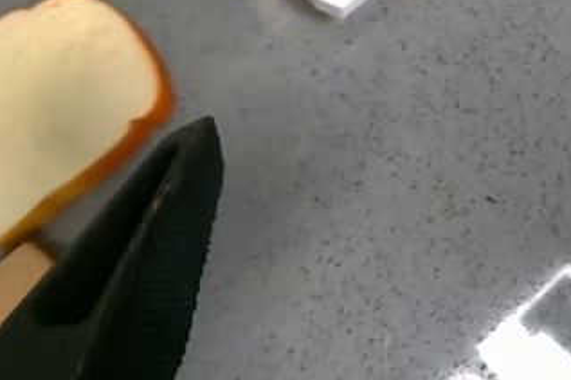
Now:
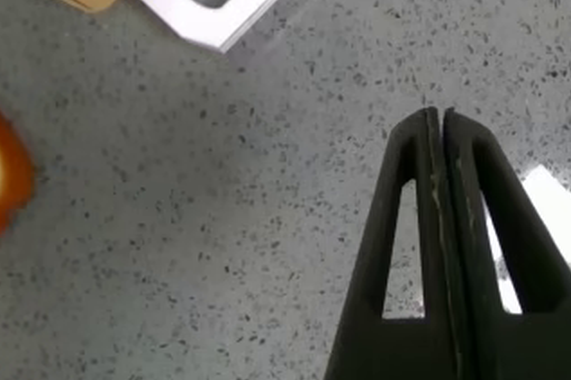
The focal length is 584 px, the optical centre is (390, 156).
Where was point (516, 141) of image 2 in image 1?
[565, 124]
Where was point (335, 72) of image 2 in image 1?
[422, 52]
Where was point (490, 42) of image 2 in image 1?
[549, 42]
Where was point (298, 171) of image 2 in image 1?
[384, 126]
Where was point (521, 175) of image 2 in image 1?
[568, 151]
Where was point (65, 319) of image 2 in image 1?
hidden
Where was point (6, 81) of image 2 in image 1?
[167, 31]
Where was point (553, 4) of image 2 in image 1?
out of view
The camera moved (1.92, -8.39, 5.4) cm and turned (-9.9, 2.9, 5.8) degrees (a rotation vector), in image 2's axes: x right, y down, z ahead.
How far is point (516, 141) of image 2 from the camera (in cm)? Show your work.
Match in image 1: (565, 124)
Lens distortion: small
Corrected for the turn = (565, 124) rotated by (9.9, -2.9, -5.8) degrees = (528, 6)
Disparity in y = 6 - 141 = -135 px
Pixels from centre = 6 - 156 = -150 px
Depth = (focal length × move down - pixels from centre × move ahead) / disparity = (584 × (-8.39) - (-150) × 5.4) / (-135) = (-4899.76 - (-810)) / (-135) = -4089.76 / (-135) = 30.3 cm
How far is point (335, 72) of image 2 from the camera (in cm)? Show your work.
Match in image 1: (422, 52)
Lens distortion: small
Corrected for the turn = (422, 52) rotated by (9.9, -2.9, -5.8) degrees = (377, -58)
Disparity in y = -58 - 72 = -130 px
Pixels from centre = -58 - 156 = -214 px
Depth = (focal length × move down - pixels from centre × move ahead) / disparity = (584 × (-8.39) - (-214) × 5.4) / (-130) = (-4899.76 - (-1155.6)) / (-130) = -3744.16 / (-130) = 28.8 cm
